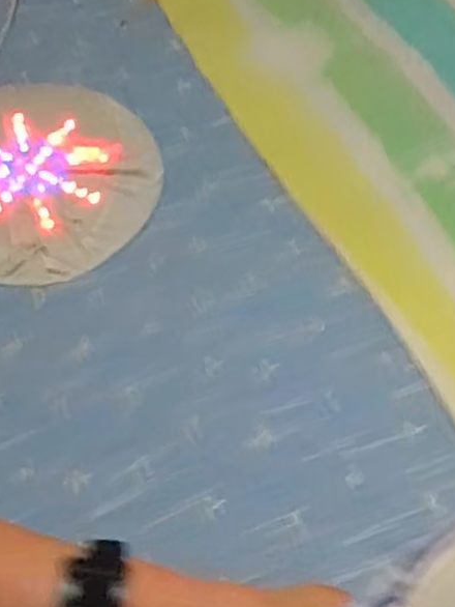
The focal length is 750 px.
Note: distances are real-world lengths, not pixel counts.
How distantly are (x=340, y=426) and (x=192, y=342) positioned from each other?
219mm

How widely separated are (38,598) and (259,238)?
0.763 m

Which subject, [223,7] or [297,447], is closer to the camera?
[297,447]

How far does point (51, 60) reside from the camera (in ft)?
4.267

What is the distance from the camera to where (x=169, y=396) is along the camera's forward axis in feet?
3.012

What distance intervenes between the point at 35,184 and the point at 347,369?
20.02 inches

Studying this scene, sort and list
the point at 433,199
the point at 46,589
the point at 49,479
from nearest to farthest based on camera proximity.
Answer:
the point at 46,589, the point at 49,479, the point at 433,199

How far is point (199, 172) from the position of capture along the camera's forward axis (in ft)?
3.747

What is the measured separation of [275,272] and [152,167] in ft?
0.790

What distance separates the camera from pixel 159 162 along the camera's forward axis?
1.123 m

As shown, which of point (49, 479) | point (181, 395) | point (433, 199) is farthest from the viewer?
point (433, 199)

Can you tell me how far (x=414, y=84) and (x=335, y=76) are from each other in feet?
0.493

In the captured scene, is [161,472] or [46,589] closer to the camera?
[46,589]

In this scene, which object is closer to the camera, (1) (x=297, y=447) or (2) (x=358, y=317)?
(1) (x=297, y=447)

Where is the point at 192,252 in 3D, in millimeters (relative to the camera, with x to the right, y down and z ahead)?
(-49, -68, 1067)

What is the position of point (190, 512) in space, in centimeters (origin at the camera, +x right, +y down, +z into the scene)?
(-4.2, 23.6, 82.2)

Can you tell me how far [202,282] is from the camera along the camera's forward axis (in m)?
1.025

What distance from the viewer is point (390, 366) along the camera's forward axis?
95.6 centimetres

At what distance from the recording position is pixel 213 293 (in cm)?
101.8

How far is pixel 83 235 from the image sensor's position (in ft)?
3.447

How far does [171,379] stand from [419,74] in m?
0.867

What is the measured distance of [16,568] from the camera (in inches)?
14.83

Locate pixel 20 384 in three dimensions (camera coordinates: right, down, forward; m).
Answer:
(-0.253, 0.101, 0.909)
